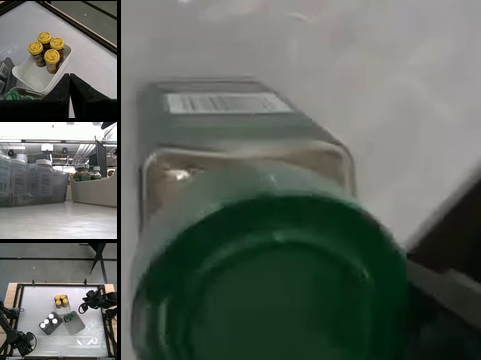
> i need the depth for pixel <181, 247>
3.0 inches
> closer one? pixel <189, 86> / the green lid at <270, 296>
the green lid at <270, 296>
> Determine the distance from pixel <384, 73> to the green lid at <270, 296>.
5.5 inches
